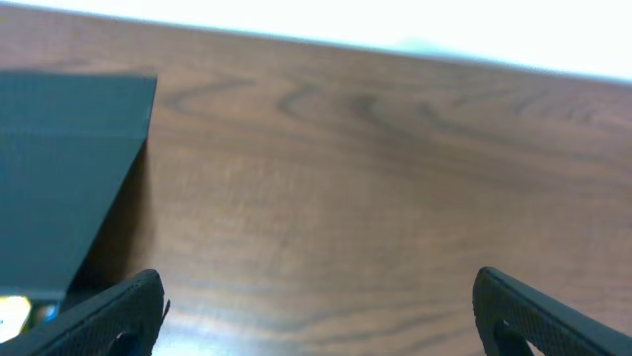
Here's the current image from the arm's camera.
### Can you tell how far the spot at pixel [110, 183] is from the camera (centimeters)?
32.5 centimetres

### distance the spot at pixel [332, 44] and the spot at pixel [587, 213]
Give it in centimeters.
35.9 centimetres

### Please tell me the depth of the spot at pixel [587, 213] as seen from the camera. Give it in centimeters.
36.2 centimetres

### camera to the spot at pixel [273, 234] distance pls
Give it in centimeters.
34.4 centimetres

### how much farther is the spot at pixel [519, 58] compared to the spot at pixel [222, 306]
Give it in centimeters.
9.0 centimetres

